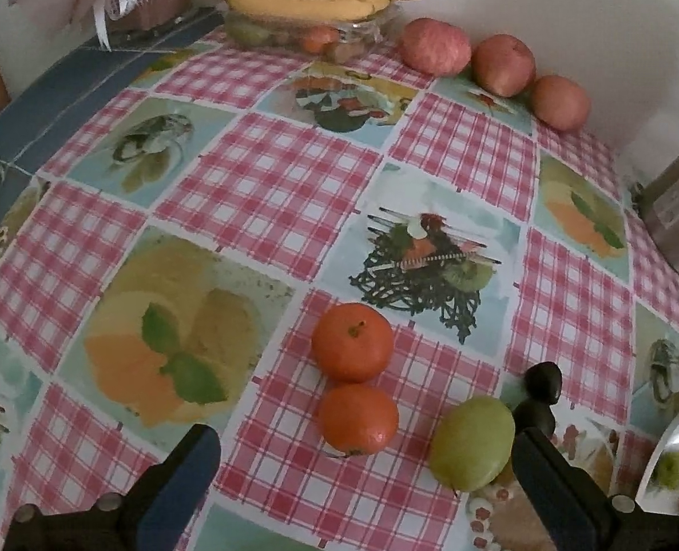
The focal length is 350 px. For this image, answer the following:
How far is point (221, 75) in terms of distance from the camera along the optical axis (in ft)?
0.990

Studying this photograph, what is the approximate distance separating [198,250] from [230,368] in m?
0.079

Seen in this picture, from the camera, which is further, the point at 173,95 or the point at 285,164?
the point at 173,95

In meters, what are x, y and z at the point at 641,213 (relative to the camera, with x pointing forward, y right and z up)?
(0.298, 0.350, 0.090)

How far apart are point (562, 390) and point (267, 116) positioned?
0.306m

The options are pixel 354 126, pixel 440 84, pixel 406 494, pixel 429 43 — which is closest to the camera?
pixel 406 494

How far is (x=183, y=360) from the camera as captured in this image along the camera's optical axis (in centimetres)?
17.5

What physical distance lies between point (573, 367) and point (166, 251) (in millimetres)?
281

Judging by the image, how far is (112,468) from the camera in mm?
139

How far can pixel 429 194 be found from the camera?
250mm

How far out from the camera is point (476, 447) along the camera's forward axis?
0.448ft

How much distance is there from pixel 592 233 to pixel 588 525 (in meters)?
0.288

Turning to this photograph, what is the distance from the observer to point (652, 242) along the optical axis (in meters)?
0.280

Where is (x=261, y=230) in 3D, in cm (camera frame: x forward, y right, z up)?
(21.9, -5.0, 2.9)

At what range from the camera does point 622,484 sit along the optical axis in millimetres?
156

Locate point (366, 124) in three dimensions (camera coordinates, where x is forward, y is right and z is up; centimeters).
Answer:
(27.9, 2.1, 12.8)

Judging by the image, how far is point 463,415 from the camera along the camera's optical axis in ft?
0.485

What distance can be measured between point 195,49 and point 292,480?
0.448 metres

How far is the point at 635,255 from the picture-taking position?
0.256m

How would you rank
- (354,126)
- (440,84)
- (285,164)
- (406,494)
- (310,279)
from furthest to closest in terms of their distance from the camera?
1. (440,84)
2. (354,126)
3. (285,164)
4. (310,279)
5. (406,494)

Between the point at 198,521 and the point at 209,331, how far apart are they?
0.103 m

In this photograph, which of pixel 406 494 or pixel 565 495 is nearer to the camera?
pixel 565 495

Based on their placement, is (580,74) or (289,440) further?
(580,74)
